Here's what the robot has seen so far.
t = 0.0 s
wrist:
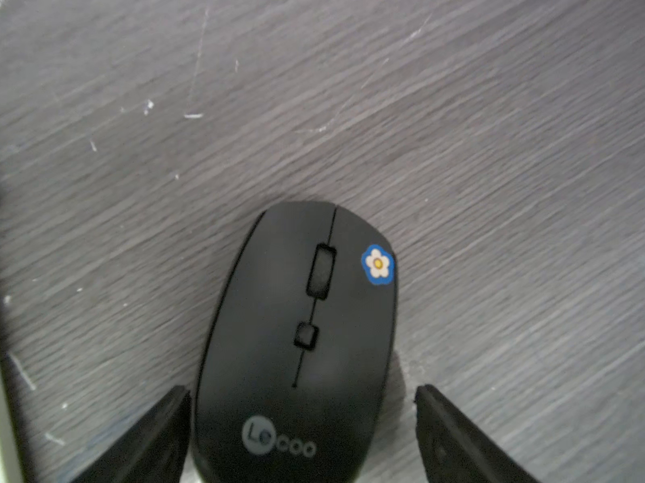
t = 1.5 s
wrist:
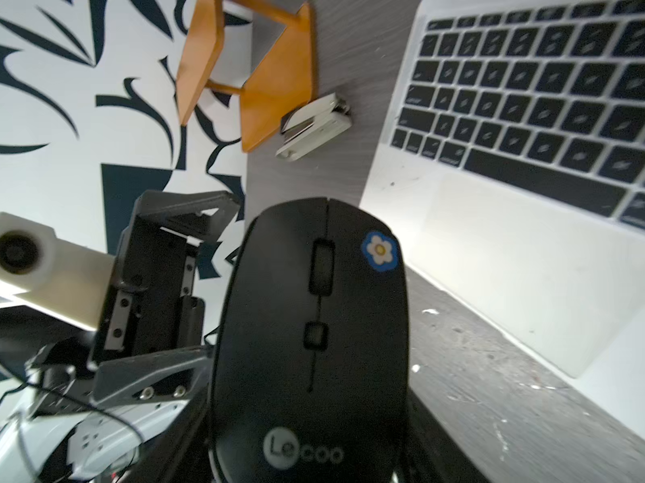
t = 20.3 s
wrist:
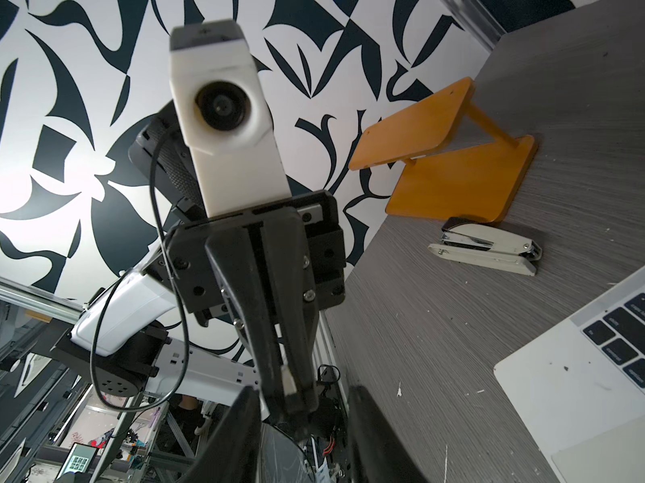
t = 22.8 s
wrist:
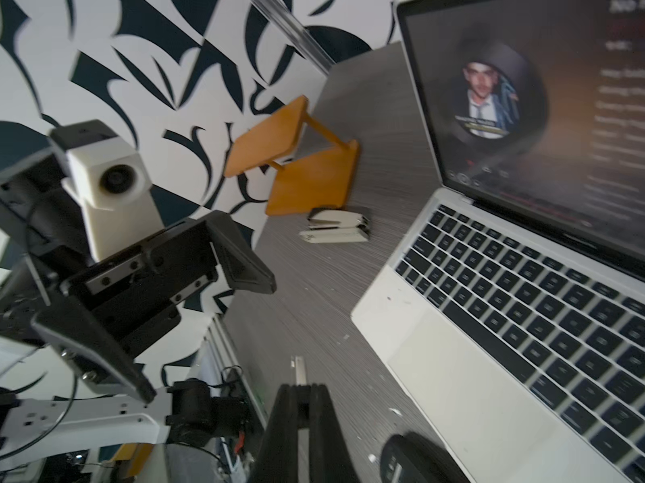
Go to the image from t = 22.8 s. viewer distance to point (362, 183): 50cm
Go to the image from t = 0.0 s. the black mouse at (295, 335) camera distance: 8cm
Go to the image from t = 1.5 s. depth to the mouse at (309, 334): 8cm
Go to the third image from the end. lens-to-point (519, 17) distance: 20cm
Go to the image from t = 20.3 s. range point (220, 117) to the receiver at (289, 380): 10cm
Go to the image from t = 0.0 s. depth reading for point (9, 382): 9cm
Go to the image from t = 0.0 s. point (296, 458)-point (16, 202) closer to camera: Point (296, 458)
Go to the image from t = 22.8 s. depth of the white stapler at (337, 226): 46cm
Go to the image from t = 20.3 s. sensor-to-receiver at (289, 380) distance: 9cm
